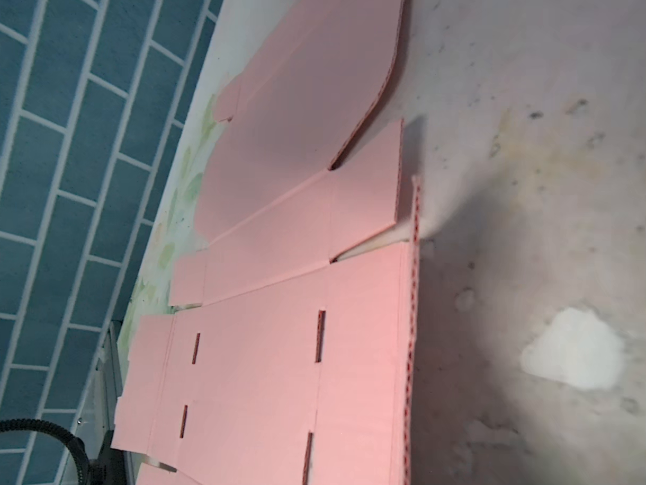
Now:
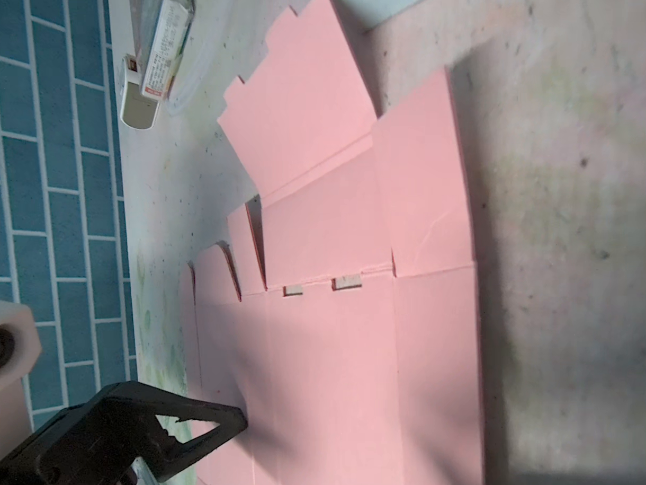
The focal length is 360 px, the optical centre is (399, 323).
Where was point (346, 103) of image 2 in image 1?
out of view
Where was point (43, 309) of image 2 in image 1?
[55, 103]
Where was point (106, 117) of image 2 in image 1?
out of view
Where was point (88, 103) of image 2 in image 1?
out of view
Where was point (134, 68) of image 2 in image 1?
out of view
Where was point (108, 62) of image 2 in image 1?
out of view
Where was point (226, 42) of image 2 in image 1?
out of view
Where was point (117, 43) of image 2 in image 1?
out of view
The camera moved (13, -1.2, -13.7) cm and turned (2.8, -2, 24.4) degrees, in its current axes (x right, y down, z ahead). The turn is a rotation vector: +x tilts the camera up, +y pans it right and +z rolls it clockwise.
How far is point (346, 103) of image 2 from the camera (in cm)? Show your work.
Same point in image 1: out of view, so can't triangulate
Depth: about 12.8 cm
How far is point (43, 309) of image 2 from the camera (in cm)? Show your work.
Same point in image 1: (55, 103)
Lens distortion: small, but non-square pixels can throw off triangulation
Depth: about 54.6 cm
